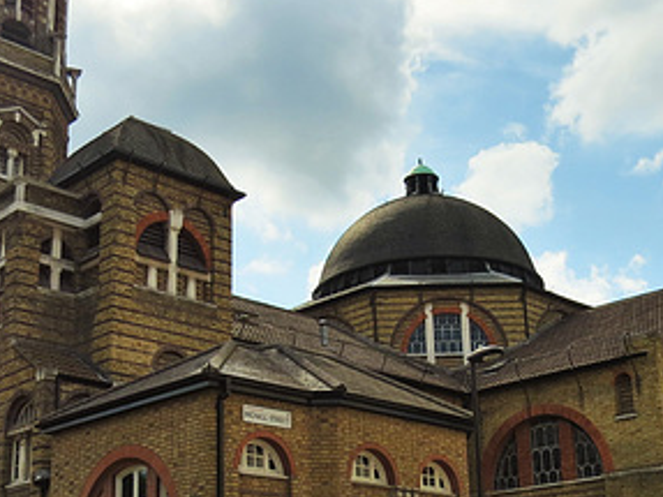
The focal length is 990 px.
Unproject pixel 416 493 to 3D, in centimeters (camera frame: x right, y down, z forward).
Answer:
(184, 527, 2089)

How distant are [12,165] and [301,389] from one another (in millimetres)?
19883

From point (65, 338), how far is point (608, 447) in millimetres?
15570

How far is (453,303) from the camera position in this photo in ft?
132

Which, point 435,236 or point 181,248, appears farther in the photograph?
point 435,236

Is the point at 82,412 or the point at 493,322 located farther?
the point at 493,322

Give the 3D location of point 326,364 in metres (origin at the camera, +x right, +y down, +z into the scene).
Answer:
(-0.11, 2.70, 22.84)

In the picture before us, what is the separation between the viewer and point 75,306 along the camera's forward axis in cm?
2718

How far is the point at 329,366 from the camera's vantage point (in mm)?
22651

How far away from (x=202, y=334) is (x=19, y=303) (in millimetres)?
4983

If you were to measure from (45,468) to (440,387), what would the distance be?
44.3 ft

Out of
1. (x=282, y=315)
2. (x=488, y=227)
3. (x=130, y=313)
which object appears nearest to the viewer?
(x=130, y=313)

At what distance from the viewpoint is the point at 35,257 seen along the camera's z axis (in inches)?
1056

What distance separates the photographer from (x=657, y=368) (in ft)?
90.6

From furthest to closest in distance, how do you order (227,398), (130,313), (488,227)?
(488,227) → (130,313) → (227,398)

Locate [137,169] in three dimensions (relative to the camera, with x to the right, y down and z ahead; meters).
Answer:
(-5.33, -2.11, 27.47)

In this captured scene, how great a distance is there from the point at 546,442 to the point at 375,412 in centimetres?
1123

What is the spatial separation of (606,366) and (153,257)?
13.4m

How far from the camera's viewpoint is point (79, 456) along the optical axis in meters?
21.4

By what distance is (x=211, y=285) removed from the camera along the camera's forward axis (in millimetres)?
28540

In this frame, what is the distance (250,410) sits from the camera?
18.7 meters

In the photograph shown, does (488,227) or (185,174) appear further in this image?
(488,227)

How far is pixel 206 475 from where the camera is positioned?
18.1 meters
